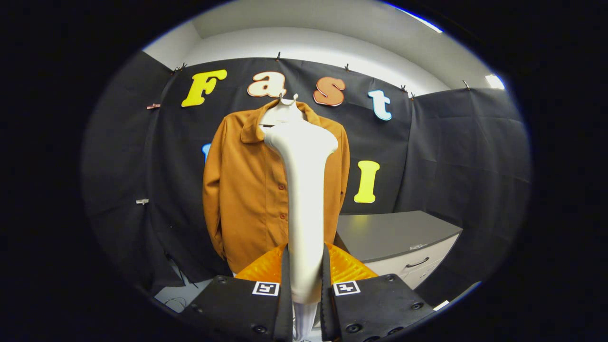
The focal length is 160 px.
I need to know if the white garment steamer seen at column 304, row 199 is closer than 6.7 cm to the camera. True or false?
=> false
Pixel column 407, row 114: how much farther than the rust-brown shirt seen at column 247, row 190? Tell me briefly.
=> Approximately 54.3 cm.
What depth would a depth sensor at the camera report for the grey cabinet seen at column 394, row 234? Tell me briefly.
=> Approximately 41.6 cm.
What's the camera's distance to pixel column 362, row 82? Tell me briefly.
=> I'd estimate 86.5 cm.
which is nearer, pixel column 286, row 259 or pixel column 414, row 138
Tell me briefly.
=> Should be pixel column 286, row 259.
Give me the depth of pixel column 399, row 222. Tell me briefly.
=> The camera is 52.7 cm from pixel column 399, row 222.
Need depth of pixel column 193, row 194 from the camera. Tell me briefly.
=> About 68.9 cm from the camera.
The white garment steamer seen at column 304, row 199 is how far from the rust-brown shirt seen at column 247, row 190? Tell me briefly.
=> Roughly 33.2 cm in a straight line.
